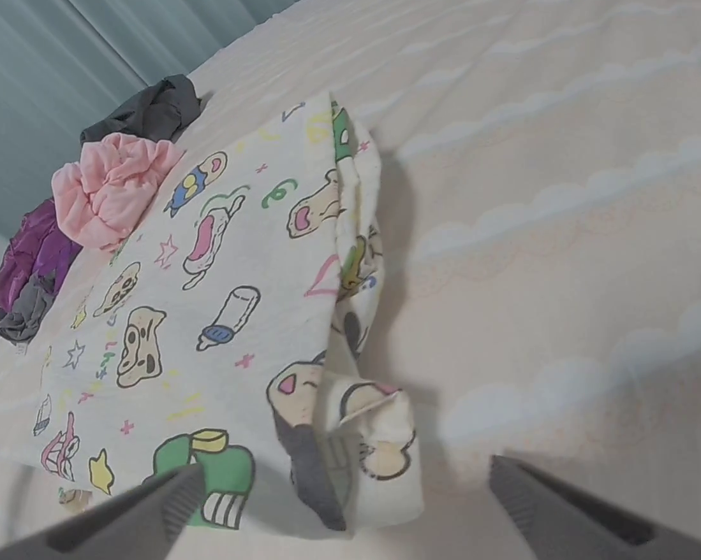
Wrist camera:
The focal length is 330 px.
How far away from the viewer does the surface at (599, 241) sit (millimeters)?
116
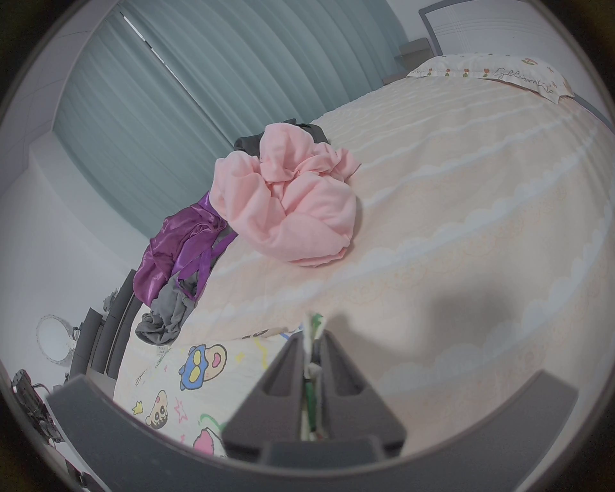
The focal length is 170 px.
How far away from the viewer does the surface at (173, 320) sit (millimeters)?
211
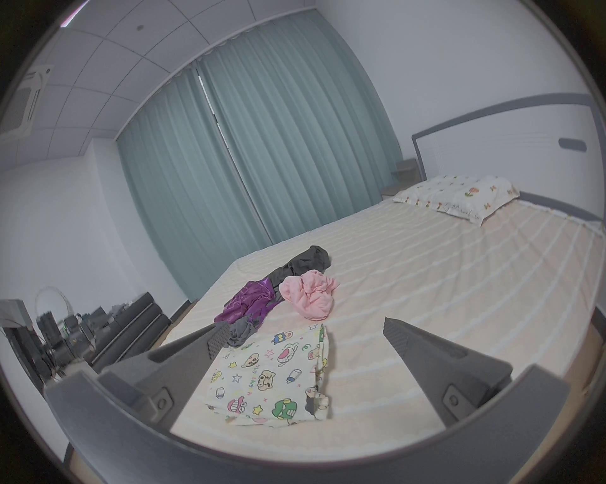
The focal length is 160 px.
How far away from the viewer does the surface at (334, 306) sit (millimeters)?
473
